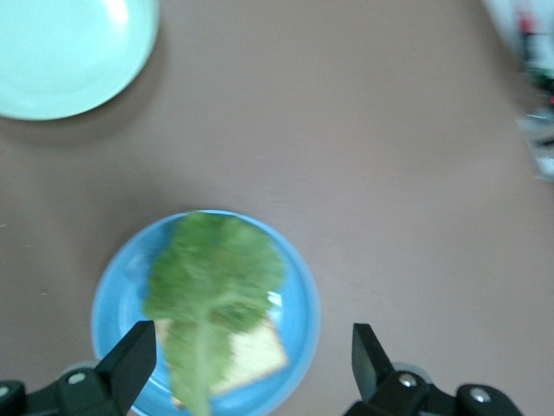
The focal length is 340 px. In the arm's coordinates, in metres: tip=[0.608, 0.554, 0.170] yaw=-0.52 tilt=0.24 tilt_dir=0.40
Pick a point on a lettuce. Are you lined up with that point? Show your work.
Lettuce: pixel (214, 275)
Where the gripper would land: (242, 288)
Error right in the picture ≈ -0.024 m
Error up in the picture ≈ 0.013 m
Picture right, in the arm's axes = (cos(yaw), sin(yaw)) = (cos(-0.52), sin(-0.52)) = (0.868, -0.497)
Picture up, in the arm's axes = (-sin(yaw), cos(yaw)) = (0.497, 0.868)
Move = error right × picture right + error up × picture up = -0.024 × (0.868, -0.497) + 0.013 × (0.497, 0.868) = (-0.014, 0.023) m
Target = tip + move = (0.608, 0.554) + (-0.014, 0.023) = (0.594, 0.577) m
Distance to move = √((-0.014)² + 0.023²) = 0.027 m
Lined up (within 0.02 m)? 0.027 ≥ 0.02, so no
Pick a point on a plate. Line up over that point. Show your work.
Plate: pixel (119, 296)
Where the gripper would land: (242, 288)
Error right in the picture ≈ -0.109 m
Error up in the picture ≈ -0.007 m
Picture right, in the arm's axes = (cos(yaw), sin(yaw)) = (cos(-0.52), sin(-0.52)) = (0.868, -0.497)
Picture up, in the arm's axes = (-sin(yaw), cos(yaw)) = (0.497, 0.868)
Move = error right × picture right + error up × picture up = -0.109 × (0.868, -0.497) + (-0.007) × (0.497, 0.868) = (-0.098, 0.048) m
Target = tip + move = (0.608, 0.554) + (-0.098, 0.048) = (0.510, 0.602) m
Distance to move = √((-0.098)² + 0.048²) = 0.109 m
Lined up before the move (within 0.02 m)? 0.109 ≥ 0.02, so no
